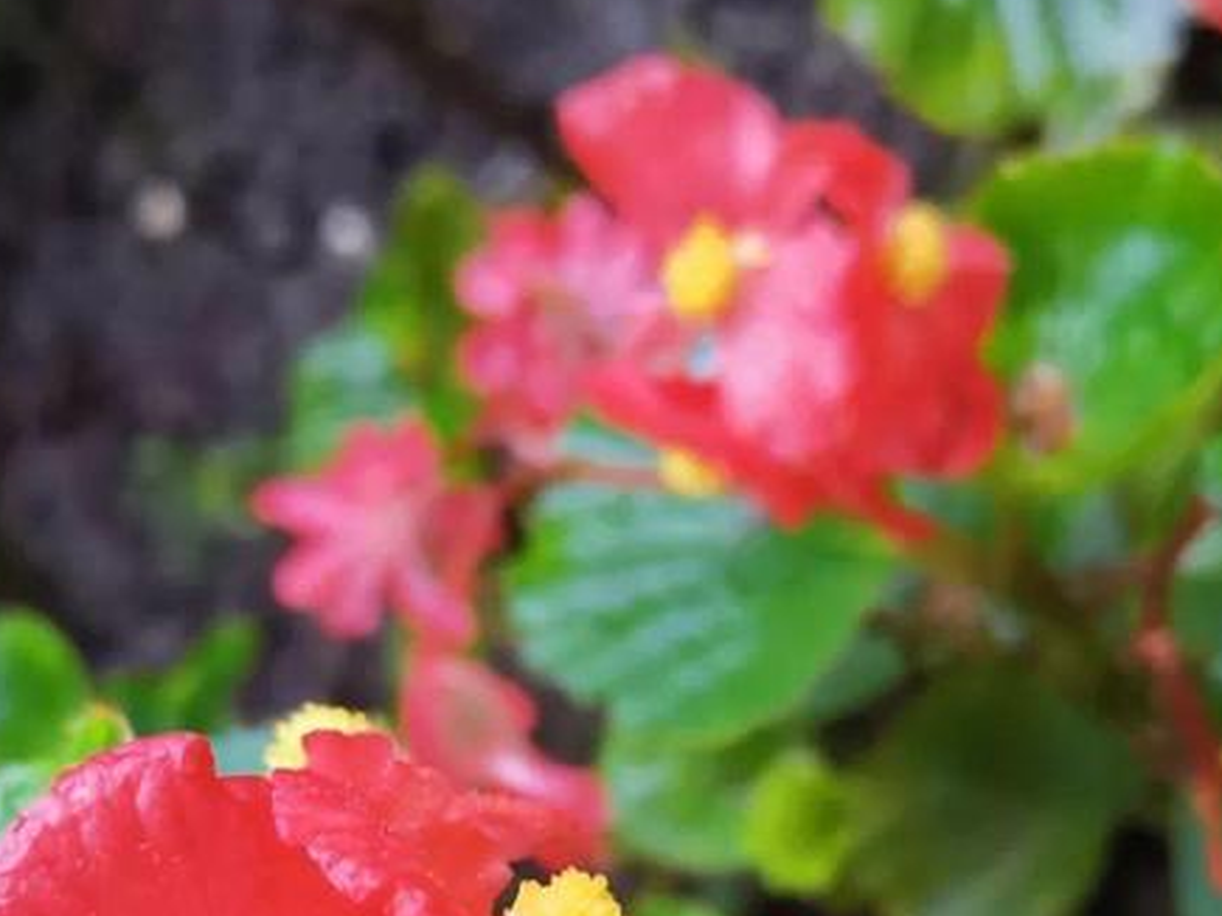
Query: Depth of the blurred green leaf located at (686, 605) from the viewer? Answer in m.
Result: 0.299
